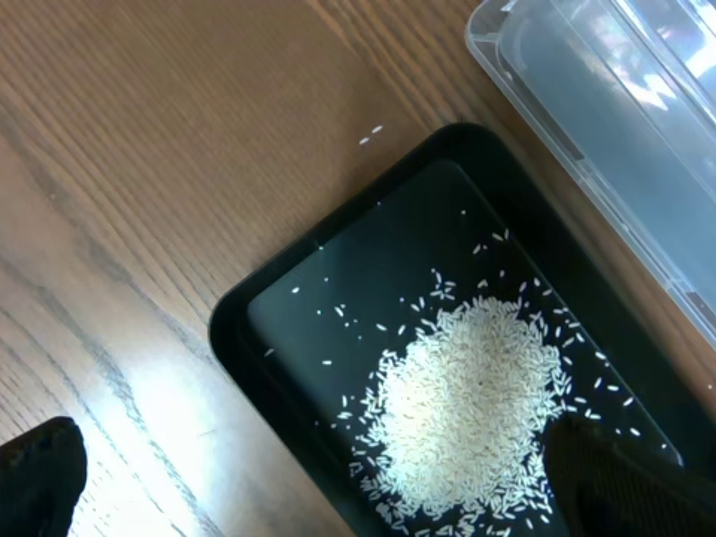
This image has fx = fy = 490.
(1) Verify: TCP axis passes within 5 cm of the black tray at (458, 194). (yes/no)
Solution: No.
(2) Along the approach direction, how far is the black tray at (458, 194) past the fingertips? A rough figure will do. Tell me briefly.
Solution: Looks like 21 cm.
